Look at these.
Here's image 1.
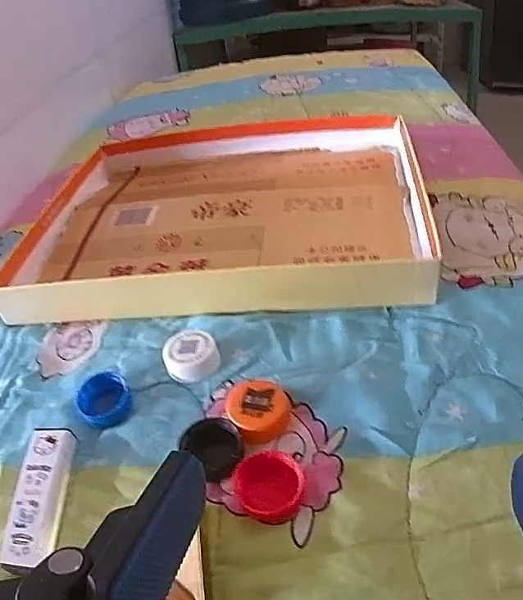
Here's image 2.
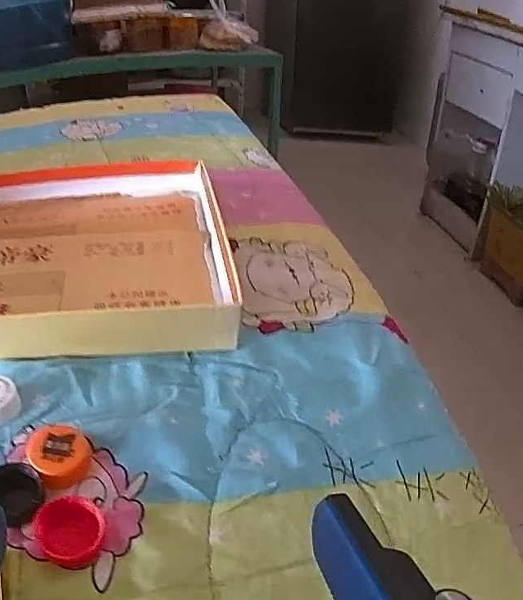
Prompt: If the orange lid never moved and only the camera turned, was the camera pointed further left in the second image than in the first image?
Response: No

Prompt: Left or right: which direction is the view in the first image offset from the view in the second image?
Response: Left

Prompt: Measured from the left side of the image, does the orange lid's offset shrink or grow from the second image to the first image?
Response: Grow

